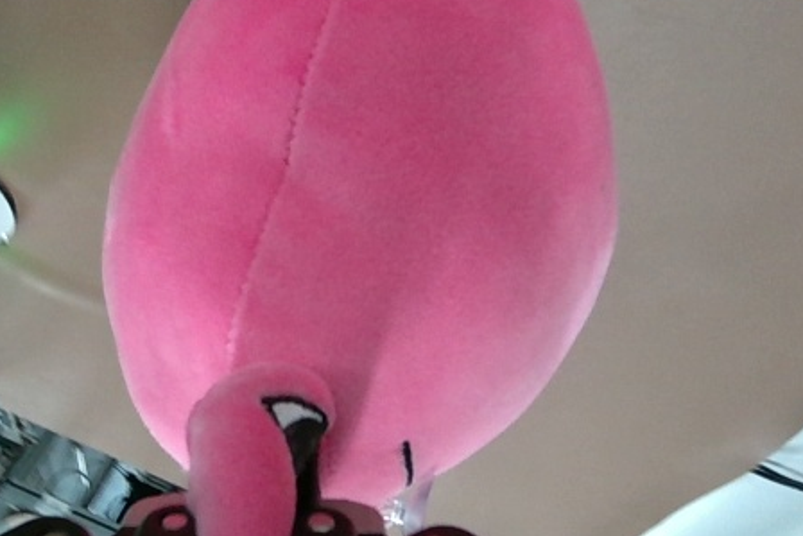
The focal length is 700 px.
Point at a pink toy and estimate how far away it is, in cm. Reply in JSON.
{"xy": [362, 226], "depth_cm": 14.0}
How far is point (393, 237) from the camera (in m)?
0.140
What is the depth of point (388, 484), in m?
0.145
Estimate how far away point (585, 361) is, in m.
0.761
